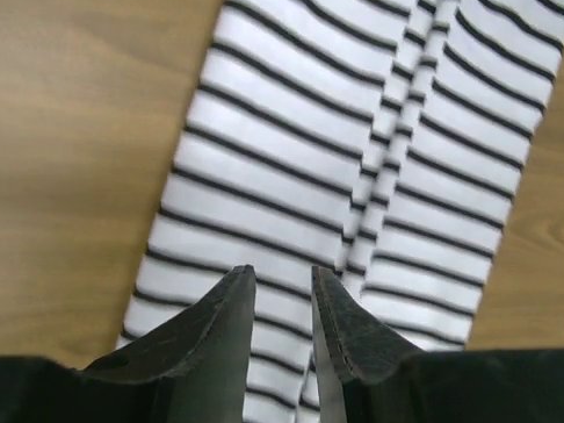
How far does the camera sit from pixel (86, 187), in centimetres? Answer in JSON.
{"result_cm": 19.2}
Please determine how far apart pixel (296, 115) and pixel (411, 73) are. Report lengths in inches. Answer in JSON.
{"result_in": 2.7}
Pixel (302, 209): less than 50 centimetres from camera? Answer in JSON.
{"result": true}
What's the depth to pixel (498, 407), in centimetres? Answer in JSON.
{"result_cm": 3.1}
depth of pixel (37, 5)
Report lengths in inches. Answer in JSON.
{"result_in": 7.0}
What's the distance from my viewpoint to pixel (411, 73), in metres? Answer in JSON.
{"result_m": 0.235}
